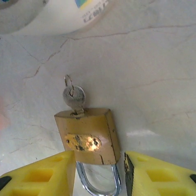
- how far away is the silver key located at (74,97) from the camera in this shot
Options: 11.9 cm | 6.8 cm | 2.2 cm | 3.9 cm
- 11.9 cm
- How far off is the steel shackle located at (99,186) from whoever took this picture?
Options: 23.3 cm | 14.8 cm
- 14.8 cm
- Can you measure the brass padlock located at (89,137) to the steel shackle located at (99,186)?
Options: 55.1 cm | 6.5 cm | 13.2 cm | 27.0 cm
- 6.5 cm
